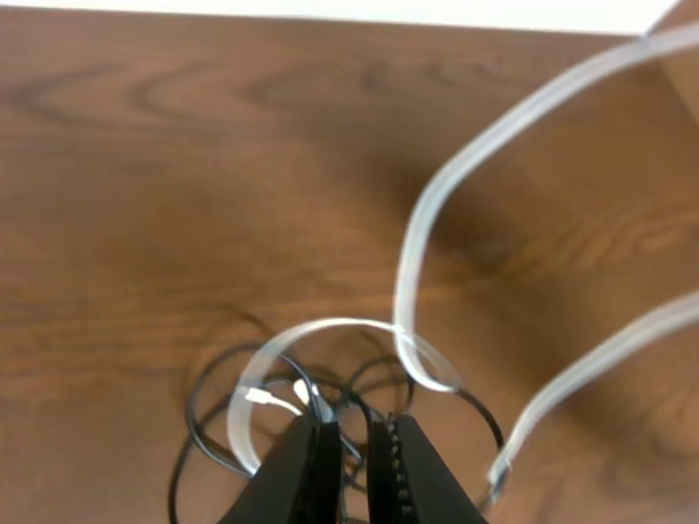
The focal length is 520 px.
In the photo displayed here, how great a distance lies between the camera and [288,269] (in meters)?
0.441

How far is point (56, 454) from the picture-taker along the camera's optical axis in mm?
330

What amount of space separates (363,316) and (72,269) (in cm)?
23.0

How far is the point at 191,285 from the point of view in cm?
40.6

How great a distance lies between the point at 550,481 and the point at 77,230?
1.441 ft

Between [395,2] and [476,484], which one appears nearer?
[476,484]

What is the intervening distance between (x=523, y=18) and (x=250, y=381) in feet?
1.983

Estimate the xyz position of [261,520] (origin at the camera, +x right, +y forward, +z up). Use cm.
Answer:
(-1.0, 6.0, -3.0)

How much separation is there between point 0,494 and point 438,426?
1.011ft

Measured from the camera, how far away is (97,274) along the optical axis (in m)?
0.384

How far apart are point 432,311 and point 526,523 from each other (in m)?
0.191

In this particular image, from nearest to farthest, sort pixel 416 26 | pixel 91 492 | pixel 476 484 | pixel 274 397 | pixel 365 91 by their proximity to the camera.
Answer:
pixel 91 492, pixel 274 397, pixel 476 484, pixel 365 91, pixel 416 26

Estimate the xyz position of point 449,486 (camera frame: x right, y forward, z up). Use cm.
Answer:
(1.3, 6.7, -2.9)

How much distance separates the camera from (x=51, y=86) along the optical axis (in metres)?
0.433

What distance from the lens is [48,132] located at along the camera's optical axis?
0.415 meters

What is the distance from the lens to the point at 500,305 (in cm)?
50.5

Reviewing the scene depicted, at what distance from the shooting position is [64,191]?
1.315 feet

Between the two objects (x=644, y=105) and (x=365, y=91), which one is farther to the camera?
(x=644, y=105)

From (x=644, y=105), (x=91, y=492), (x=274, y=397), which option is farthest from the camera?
(x=644, y=105)

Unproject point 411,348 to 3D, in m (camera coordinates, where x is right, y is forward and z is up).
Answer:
(0.054, 0.451, -0.075)

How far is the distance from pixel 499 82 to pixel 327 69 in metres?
0.236

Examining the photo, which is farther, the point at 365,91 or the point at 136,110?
the point at 365,91

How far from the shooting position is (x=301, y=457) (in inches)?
3.00
